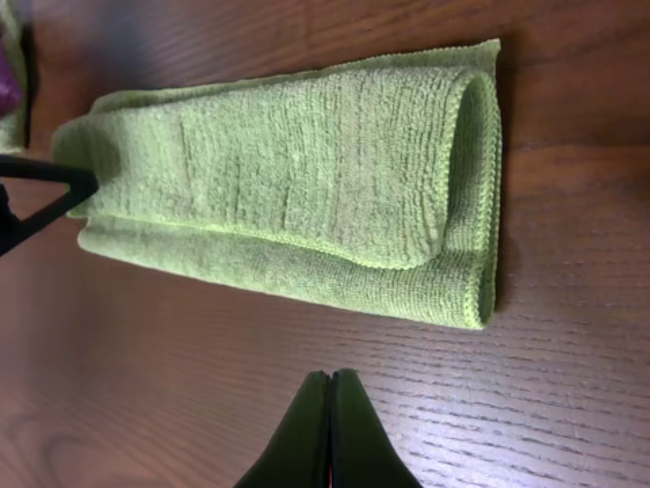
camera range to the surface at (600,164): 14.7 centimeters.
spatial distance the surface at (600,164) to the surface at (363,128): 8.5 centimeters.
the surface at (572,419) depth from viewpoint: 15.4 centimeters.
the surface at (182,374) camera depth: 29.2 centimeters.
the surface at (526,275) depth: 16.2 centimeters.
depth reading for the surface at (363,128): 17.5 centimeters.
